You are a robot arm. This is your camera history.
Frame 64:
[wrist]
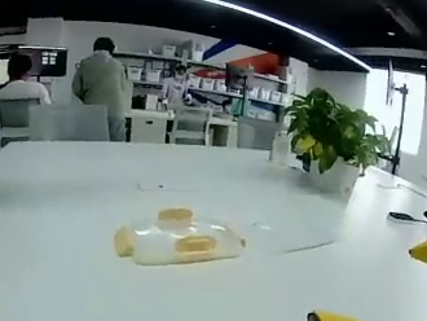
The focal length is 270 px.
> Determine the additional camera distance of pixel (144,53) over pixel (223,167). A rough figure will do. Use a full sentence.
Depth-wise, pixel (144,53) exceeds pixel (223,167) by 4.5 m.
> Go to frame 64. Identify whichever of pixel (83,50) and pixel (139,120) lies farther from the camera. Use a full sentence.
Looking at pixel (83,50) and pixel (139,120), the one further back is pixel (83,50).
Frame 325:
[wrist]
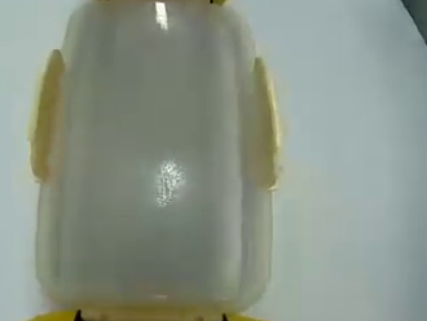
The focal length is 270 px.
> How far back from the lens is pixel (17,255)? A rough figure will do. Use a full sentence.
By my estimate, pixel (17,255) is 0.1 m from the camera.
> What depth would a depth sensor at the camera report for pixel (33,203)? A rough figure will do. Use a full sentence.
The distance between the lens and pixel (33,203) is 0.1 m.
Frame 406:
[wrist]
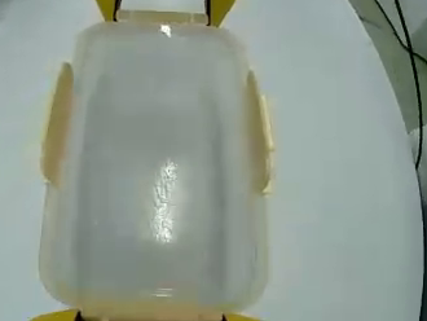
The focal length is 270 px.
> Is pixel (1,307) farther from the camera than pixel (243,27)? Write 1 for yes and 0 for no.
0
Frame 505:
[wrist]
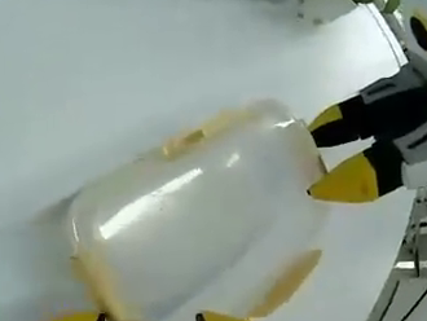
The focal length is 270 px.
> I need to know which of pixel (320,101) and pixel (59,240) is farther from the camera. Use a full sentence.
Of the pair pixel (320,101) and pixel (59,240), the one farther out is pixel (320,101).
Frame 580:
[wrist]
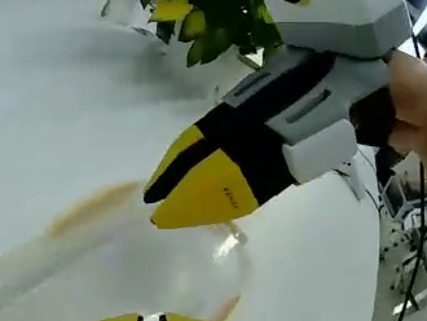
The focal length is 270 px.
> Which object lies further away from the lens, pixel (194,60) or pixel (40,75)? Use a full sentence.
Between pixel (40,75) and pixel (194,60), the one that lies farther from the camera is pixel (194,60).
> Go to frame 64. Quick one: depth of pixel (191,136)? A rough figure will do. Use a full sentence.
Pixel (191,136) lies at roughly 3.3 m from the camera.
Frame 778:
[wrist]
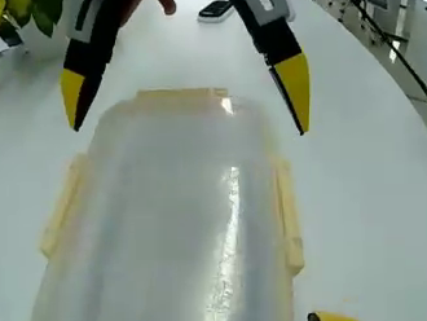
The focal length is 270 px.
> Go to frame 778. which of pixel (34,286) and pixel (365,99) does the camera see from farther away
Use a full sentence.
Seen from the camera, of pixel (34,286) and pixel (365,99) the further one is pixel (365,99).
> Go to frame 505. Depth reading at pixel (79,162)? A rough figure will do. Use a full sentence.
The camera sees pixel (79,162) at a depth of 0.2 m.
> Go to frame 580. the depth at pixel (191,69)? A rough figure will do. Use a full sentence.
The camera sees pixel (191,69) at a depth of 0.5 m.
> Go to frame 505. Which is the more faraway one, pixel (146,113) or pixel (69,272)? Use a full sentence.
Between pixel (146,113) and pixel (69,272), the one lying at greater depth is pixel (146,113).
